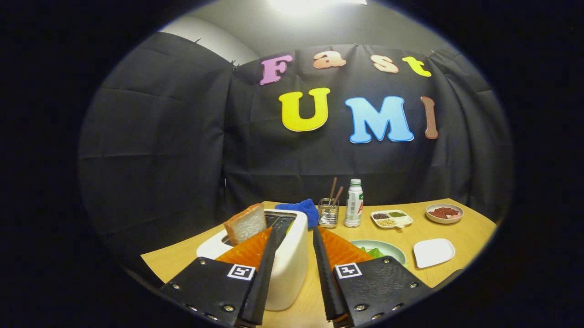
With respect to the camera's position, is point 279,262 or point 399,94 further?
point 399,94

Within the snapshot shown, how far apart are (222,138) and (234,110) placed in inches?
10.16

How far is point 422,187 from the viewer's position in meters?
0.626

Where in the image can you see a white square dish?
[433,252]

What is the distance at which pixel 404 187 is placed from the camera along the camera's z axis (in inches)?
26.23

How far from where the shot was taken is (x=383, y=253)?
0.964 ft

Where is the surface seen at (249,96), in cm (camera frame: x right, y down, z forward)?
(-33.9, -61.5, 92.6)

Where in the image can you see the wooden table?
(465, 232)

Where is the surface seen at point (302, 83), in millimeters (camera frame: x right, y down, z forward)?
(41, -643, 816)

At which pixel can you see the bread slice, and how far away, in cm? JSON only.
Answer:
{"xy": [245, 223], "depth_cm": 19.3}

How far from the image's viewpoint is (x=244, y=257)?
0.279 ft

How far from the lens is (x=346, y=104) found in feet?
2.416

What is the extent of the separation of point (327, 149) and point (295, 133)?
21.5 cm

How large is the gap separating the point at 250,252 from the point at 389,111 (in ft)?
2.948

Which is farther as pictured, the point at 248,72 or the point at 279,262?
the point at 248,72

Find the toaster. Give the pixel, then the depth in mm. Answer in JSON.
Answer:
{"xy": [285, 269], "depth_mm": 119}

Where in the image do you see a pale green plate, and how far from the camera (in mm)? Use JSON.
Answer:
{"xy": [388, 248], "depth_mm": 293}

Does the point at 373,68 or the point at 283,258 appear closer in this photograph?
the point at 283,258

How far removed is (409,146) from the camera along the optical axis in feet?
2.073

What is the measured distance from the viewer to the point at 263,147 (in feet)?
2.940

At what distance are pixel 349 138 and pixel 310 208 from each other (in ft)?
1.525

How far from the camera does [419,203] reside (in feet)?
2.052
